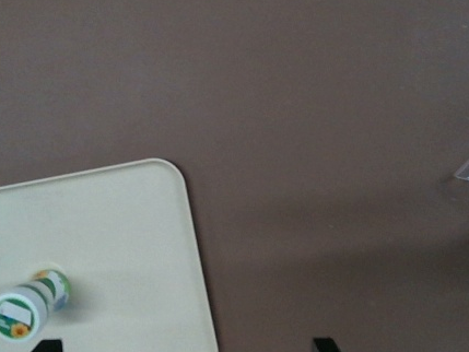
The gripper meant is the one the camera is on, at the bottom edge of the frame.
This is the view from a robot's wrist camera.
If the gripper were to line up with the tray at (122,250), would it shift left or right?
left
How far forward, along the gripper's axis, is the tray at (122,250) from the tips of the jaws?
0.338 m
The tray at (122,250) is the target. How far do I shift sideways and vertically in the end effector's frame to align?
left by 0.102 m and down by 0.055 m
